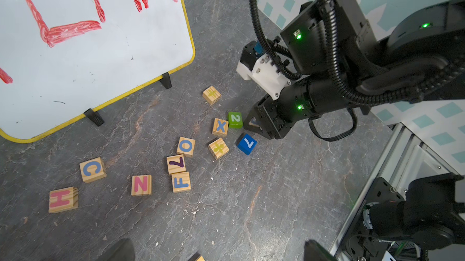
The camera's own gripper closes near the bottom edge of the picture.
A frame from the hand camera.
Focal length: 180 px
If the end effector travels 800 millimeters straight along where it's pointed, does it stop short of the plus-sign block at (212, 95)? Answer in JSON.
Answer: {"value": false}
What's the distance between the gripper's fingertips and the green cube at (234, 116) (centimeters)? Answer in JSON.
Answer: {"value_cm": 30.5}
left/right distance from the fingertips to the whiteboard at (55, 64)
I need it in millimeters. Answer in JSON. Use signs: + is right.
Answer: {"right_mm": -234}
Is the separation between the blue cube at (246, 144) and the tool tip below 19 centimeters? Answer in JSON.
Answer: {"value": false}
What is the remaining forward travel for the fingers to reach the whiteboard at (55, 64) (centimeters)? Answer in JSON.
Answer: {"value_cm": 21.9}
